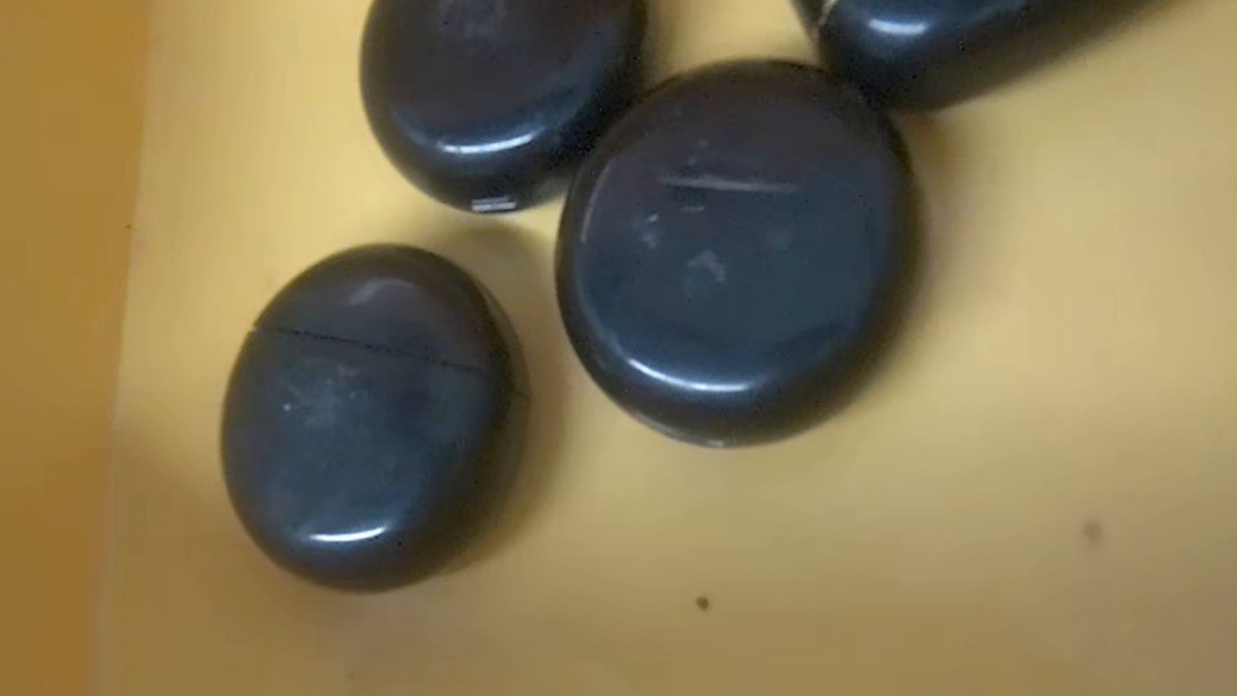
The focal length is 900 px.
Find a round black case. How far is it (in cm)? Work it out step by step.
Location: (738, 245)
Edge pixels: (652, 424), (822, 72)
Apparent span = sqrt((822 - 652)**2 + (424 - 72)**2) = 391 px
True span ~ 4.7 cm
Distance = focal length * true span / apparent span = 900 * 4.7 / 391 = 10.8 cm
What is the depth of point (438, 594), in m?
0.133
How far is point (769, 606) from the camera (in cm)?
11.8
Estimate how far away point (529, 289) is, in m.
0.137
